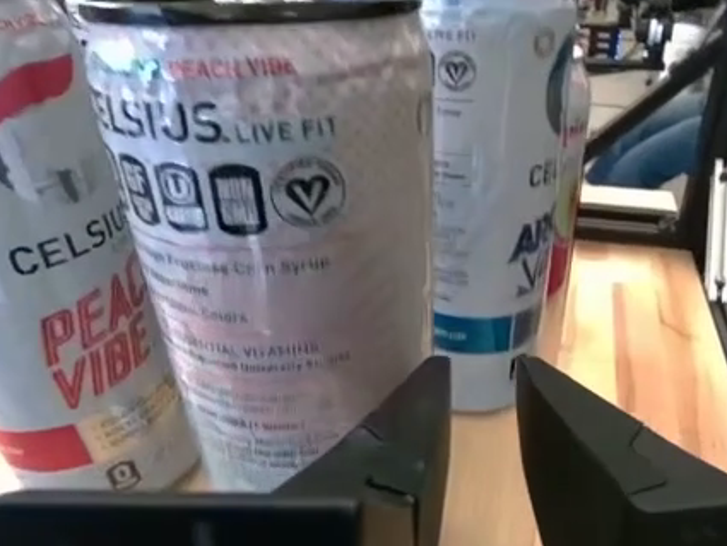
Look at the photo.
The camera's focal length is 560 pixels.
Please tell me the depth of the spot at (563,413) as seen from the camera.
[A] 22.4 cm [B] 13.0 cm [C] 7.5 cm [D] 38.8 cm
C

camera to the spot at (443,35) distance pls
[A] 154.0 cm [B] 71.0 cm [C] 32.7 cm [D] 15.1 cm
D

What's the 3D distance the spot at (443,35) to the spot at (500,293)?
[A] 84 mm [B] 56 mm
A

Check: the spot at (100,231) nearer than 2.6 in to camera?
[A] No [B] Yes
A

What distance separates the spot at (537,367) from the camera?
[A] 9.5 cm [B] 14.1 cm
A

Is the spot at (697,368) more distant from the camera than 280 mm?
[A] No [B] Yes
B

